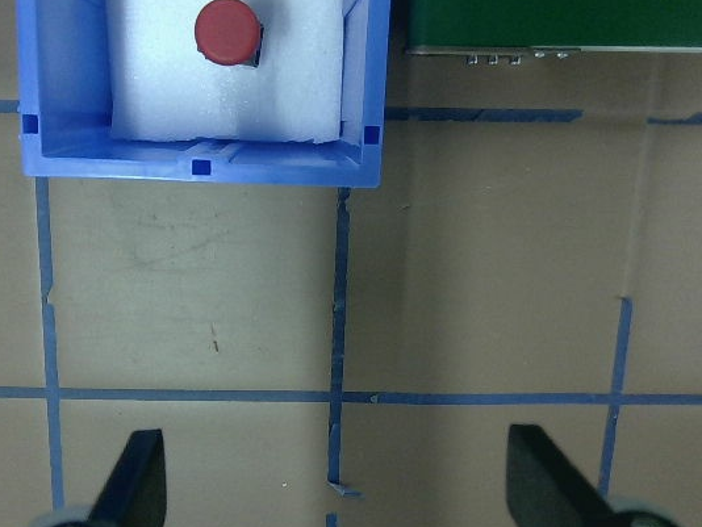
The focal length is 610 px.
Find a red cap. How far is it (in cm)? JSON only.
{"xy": [226, 29], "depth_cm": 35.7}
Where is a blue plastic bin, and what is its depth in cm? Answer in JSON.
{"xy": [63, 53], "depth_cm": 36.0}
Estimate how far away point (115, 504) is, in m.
0.12
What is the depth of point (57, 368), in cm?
50.5
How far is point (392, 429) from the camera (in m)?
0.52
